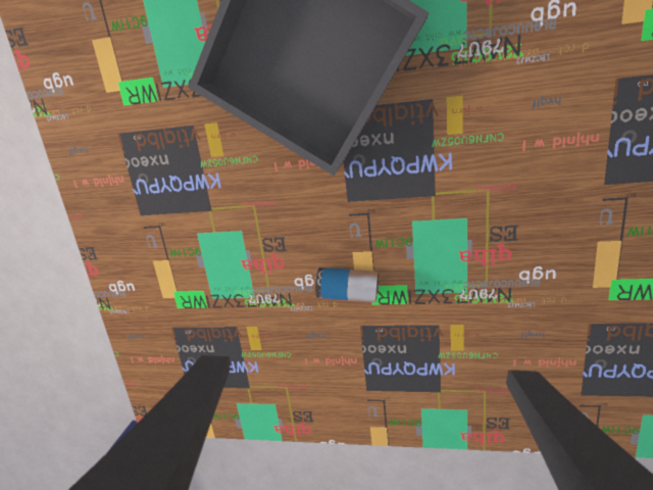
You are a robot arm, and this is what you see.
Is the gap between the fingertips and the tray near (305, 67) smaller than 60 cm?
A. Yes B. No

A. Yes

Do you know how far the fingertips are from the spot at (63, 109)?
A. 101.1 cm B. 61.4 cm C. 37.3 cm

C. 37.3 cm

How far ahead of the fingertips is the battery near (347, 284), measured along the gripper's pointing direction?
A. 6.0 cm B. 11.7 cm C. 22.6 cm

C. 22.6 cm

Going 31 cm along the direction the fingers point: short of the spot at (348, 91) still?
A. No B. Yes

A. No

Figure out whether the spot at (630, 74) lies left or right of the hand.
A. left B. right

B. right

